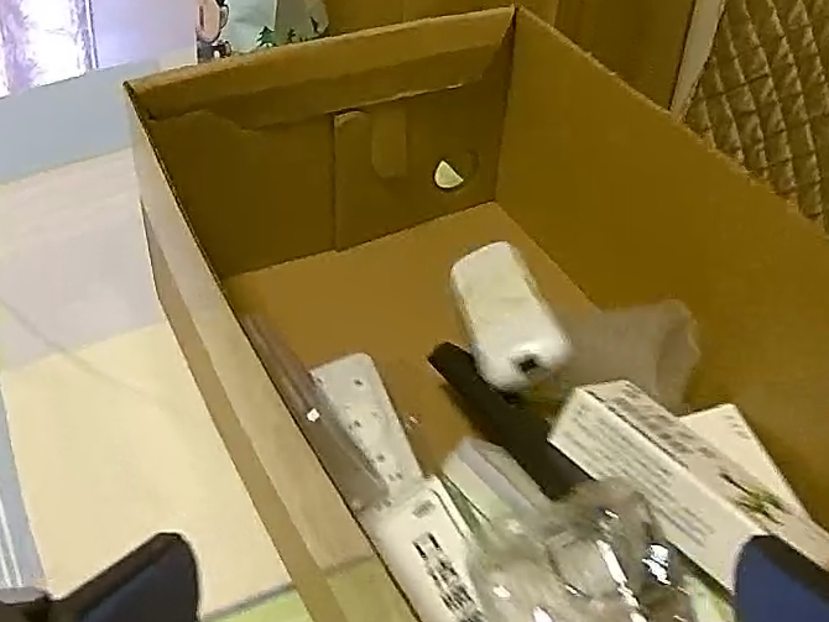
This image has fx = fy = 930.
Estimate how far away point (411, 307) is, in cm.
48.0
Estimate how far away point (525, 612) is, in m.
0.278
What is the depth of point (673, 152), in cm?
39.5
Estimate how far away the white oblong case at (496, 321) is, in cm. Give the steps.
True size ≈ 3.9 cm
Opposite edges: (468, 337), (542, 298)
Size in pixels = sqrt((542 - 468)^2 + (337 - 298)^2) = 84 px
Distance from the camera = focal length * true size / size in pixels = 930 * 3.9 / 84 = 43.2 cm
